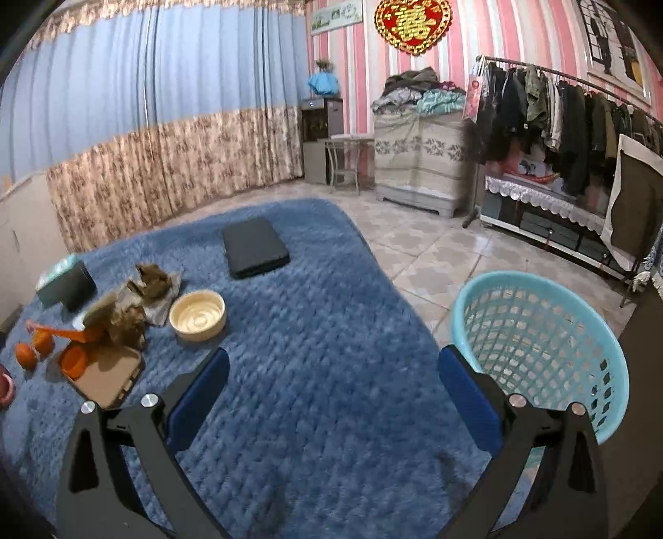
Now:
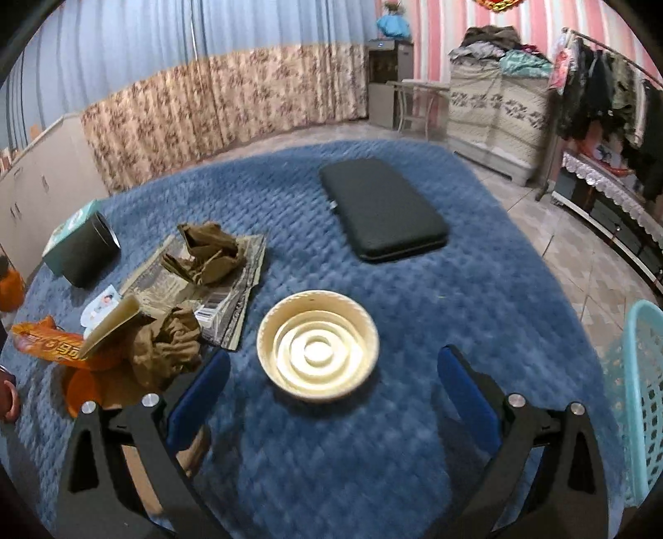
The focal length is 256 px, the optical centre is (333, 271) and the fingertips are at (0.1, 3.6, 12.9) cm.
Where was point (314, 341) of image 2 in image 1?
[199, 316]
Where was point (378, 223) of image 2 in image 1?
[246, 256]
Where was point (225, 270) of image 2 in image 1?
[160, 289]
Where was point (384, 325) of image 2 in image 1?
[237, 307]
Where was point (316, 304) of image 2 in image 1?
[200, 298]
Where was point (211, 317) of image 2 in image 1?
[152, 313]
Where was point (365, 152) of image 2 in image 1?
[255, 214]
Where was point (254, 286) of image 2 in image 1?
[175, 297]
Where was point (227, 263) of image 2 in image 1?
[161, 285]
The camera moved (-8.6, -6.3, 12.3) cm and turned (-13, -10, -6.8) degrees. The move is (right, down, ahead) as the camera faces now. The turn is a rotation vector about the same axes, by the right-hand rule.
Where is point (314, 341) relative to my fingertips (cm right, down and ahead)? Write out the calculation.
Same point in image 1: (199, 316)
Lens distortion: large, but it mostly cancels out here
Without the rotation = (199, 316) rotated by (13, 10, 6.8) degrees = (252, 244)
Shift in y = 244 - 341 = -97 px
Pixels from centre = 244 - 271 = -27 px
Depth = (focal length * move down - pixels from centre * move ahead) / shift = (256 * (-6.3) - (-27) * 12.3) / (-97) = (-1612.8 - (-332.1)) / (-97) = -1280.7 / (-97) = 13.2 cm
Right of the camera = (x - centre x) * depth / focal length = (314 - 333) * 13.2 / 256 = -1.0 cm
Down from the camera = (y - centre y) * depth / focal length = (341 - 271) * 13.2 / 256 = 3.6 cm
Offset = (right, down, depth) - fingertips = (-1.0, 3.6, 13.2) - (0.1, 3.6, 12.9) = (-1.1, 0.0, 0.3) cm
Between the fingers? yes
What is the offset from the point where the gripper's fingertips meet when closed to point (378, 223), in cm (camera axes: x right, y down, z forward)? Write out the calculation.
Same point in image 1: (246, 256)
Lens distortion: too large to triangulate
Depth by eye ≈ 19.6 cm
Right of the camera ≈ 3.6 cm
Down from the camera ≈ -3.8 cm
Offset = (right, down, depth) - fingertips = (3.6, -3.8, 19.6) - (0.1, 3.6, 12.9) = (3.5, -7.4, 6.7) cm
Between the fingers? no
